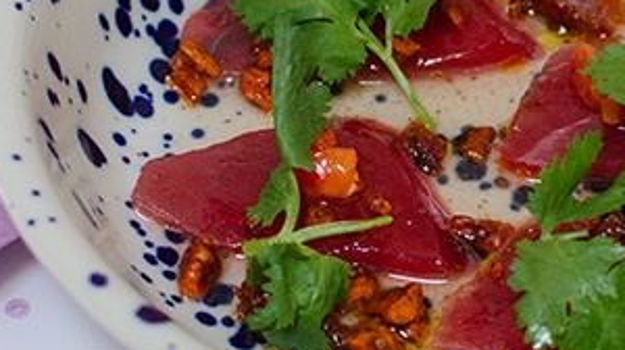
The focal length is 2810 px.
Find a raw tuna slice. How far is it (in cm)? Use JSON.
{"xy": [436, 40], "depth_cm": 52.7}
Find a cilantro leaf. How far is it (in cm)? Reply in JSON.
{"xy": [586, 273], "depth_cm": 46.3}
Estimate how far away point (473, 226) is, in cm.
49.3
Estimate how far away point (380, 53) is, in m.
0.512
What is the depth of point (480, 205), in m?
0.504
